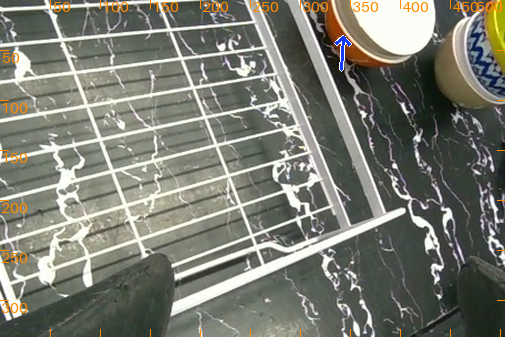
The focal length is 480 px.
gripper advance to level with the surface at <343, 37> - 36 cm
